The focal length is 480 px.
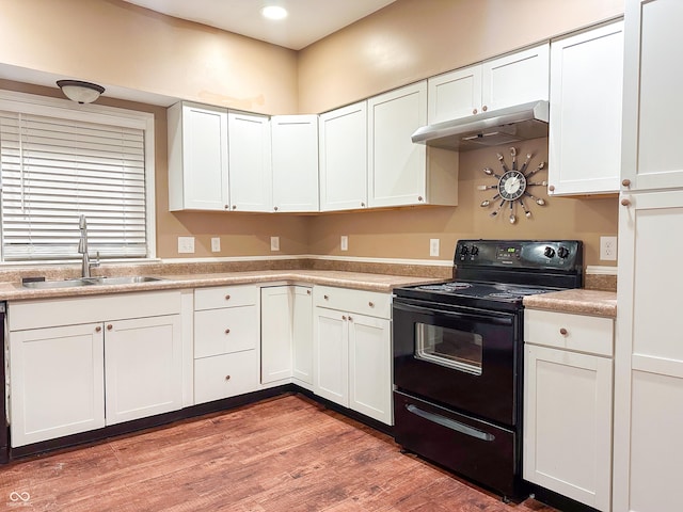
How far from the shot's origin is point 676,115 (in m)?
1.64

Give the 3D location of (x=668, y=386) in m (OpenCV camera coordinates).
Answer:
(1.14, 0.46, 1.66)

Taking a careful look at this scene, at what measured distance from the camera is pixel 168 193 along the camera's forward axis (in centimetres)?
347

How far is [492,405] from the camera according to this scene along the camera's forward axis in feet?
6.89

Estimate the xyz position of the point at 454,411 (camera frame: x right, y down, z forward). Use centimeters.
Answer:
(54, 74, 227)

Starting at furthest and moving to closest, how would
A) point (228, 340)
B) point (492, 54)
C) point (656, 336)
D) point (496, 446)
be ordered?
point (228, 340) > point (492, 54) > point (496, 446) > point (656, 336)

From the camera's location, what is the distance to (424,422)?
2.41 meters

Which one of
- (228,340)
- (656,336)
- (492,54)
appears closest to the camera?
(656,336)

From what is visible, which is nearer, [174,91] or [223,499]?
[223,499]

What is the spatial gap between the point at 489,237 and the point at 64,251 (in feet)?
8.79

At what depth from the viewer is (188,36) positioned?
10.7ft

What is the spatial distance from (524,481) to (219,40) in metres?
3.33

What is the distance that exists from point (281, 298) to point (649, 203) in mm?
2338

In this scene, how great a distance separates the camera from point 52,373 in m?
2.50

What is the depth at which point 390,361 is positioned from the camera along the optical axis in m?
2.66

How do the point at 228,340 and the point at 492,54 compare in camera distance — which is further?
the point at 228,340

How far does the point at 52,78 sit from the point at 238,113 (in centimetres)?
118

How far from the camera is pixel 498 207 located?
2.72 meters

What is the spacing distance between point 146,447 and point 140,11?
8.74 ft

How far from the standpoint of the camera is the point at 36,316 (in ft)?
8.02

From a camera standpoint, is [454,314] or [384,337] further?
[384,337]

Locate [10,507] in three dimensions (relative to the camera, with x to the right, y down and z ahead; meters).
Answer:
(-1.41, 1.07, 2.03)

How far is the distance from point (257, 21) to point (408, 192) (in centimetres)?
166
